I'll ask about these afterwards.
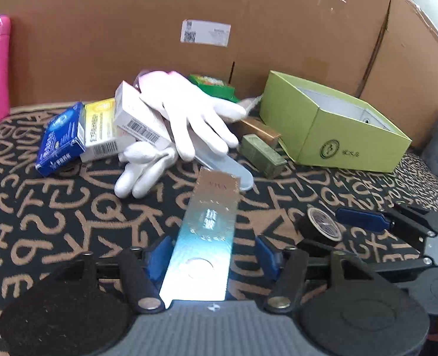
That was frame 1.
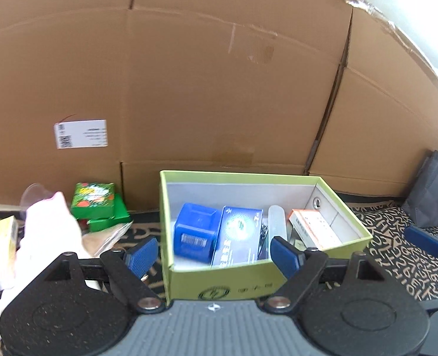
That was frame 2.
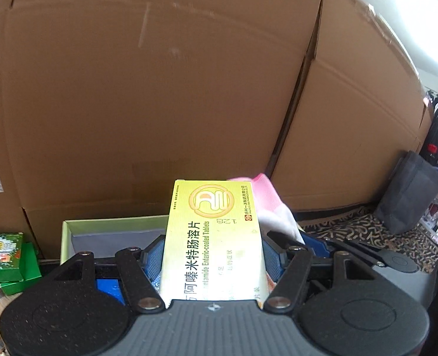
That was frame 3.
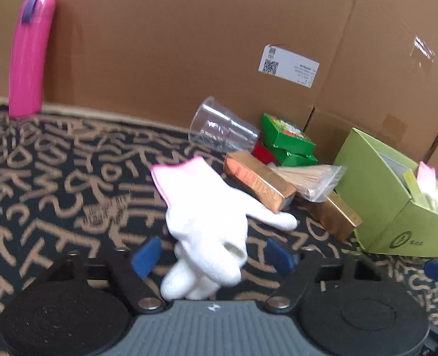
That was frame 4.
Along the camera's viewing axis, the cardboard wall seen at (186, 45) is 25.0cm out.
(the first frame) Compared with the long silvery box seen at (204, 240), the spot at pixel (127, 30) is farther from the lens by 13.5cm.
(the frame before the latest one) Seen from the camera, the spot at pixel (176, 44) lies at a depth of 17.5cm.
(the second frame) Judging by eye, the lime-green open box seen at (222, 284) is 20.1cm from the camera.
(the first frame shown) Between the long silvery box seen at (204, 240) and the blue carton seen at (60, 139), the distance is 18.0cm.
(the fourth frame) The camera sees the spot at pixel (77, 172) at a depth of 18.9cm.
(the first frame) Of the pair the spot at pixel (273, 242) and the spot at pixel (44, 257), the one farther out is the spot at pixel (273, 242).
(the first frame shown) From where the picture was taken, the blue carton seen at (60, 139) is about 18.1cm away.
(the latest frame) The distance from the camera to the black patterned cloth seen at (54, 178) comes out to 17.2cm.
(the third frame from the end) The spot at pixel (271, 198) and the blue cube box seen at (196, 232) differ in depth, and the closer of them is the blue cube box seen at (196, 232).
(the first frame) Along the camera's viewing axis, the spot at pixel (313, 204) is 23.5cm out.
